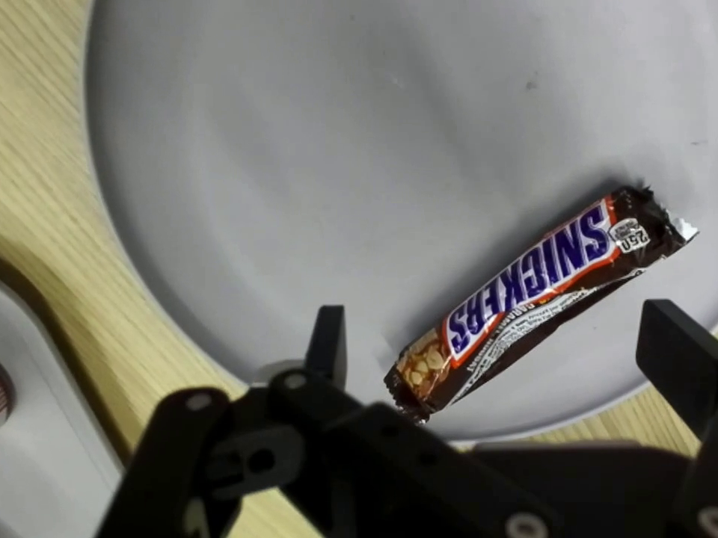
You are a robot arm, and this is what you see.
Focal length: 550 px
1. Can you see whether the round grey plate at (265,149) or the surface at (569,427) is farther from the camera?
surface at (569,427)
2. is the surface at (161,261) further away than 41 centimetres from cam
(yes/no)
no
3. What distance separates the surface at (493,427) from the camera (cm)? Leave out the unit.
25.6
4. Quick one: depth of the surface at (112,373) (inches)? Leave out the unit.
11.0
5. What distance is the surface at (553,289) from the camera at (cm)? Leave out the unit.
20.1
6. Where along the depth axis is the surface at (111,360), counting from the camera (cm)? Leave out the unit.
27.6
